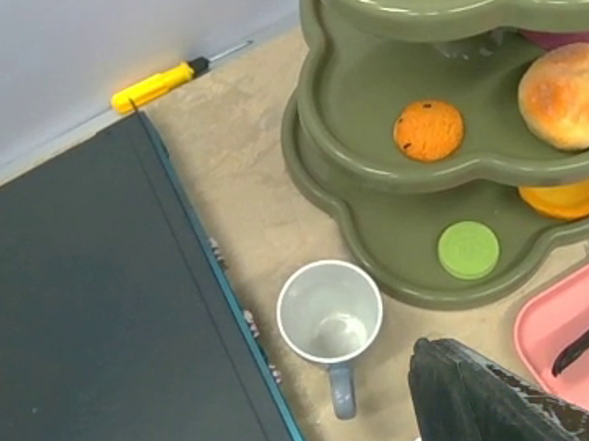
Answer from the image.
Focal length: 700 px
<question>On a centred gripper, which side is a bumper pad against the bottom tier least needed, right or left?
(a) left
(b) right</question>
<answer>(a) left</answer>
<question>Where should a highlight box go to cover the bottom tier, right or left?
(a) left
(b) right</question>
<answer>(b) right</answer>
